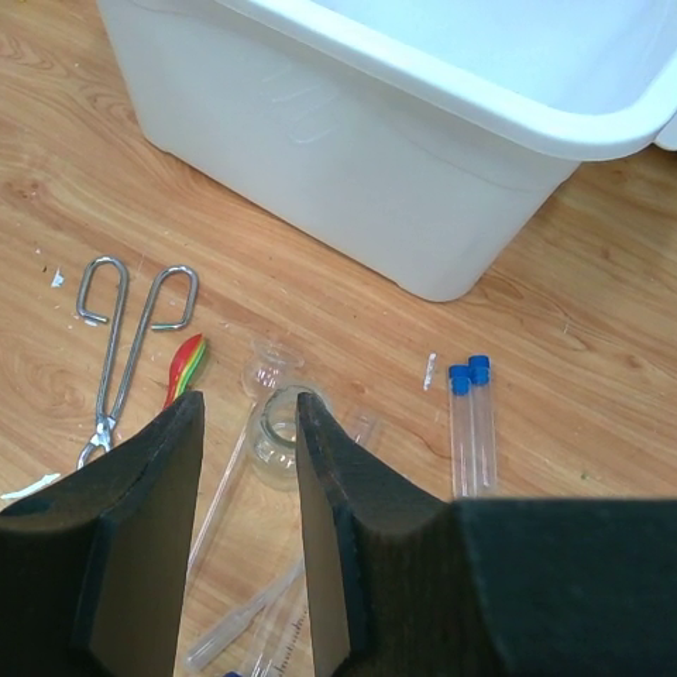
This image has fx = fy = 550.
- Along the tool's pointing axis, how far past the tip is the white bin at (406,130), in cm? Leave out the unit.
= 15.0
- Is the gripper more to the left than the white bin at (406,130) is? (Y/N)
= Y
